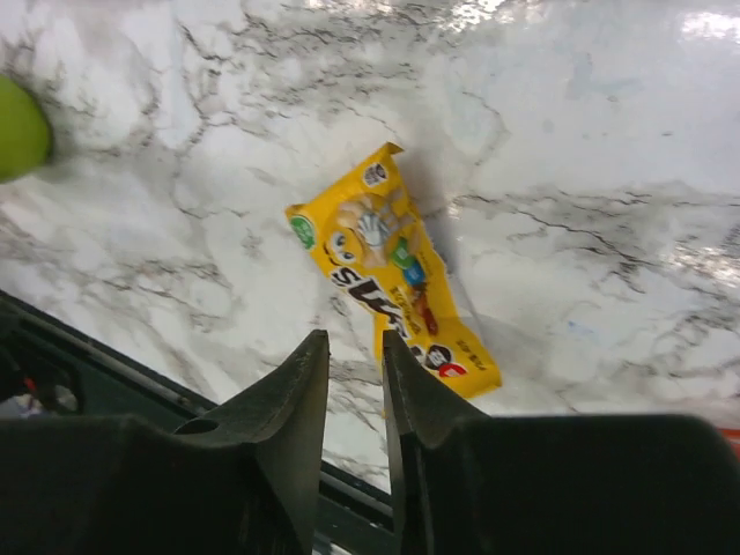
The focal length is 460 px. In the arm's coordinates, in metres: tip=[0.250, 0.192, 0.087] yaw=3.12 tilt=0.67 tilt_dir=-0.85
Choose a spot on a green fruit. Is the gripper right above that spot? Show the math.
Green fruit: pixel (24, 127)
Where the gripper would land: (410, 288)
Offset right in the picture ≈ -0.259 m
Offset up in the picture ≈ 0.057 m
Picture right, in the arm's axes = (cos(yaw), sin(yaw)) = (cos(3.12), sin(3.12)) = (-1.000, 0.022)
Picture up, in the arm's axes = (-sin(yaw), cos(yaw)) = (-0.022, -1.000)
Move = offset right · picture right + offset up · picture up = -0.259 · (-1.000, 0.022) + 0.057 · (-0.022, -1.000) = (0.258, -0.063) m
Target = tip + move = (0.250, 0.192) + (0.258, -0.063) = (0.508, 0.129) m
Length of the move = √(0.258² + (-0.063)²) = 0.266 m
Lined up (within 0.02 m)? 0.266 ≥ 0.02, so no
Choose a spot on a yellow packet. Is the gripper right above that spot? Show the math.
Yellow packet: pixel (361, 230)
Where the gripper would land: (410, 288)
Offset right in the picture ≈ -0.020 m
Offset up in the picture ≈ 0.024 m
Picture right, in the arm's axes = (cos(yaw), sin(yaw)) = (cos(3.12), sin(3.12)) = (-1.000, 0.022)
Picture up, in the arm's axes = (-sin(yaw), cos(yaw)) = (-0.022, -1.000)
Move = offset right · picture right + offset up · picture up = -0.020 · (-1.000, 0.022) + 0.024 · (-0.022, -1.000) = (0.019, -0.024) m
Target = tip + move = (0.250, 0.192) + (0.019, -0.024) = (0.269, 0.168) m
Length of the move = √(0.019² + (-0.024)²) = 0.031 m
Lined up (within 0.02 m)? 0.031 ≥ 0.02, so no
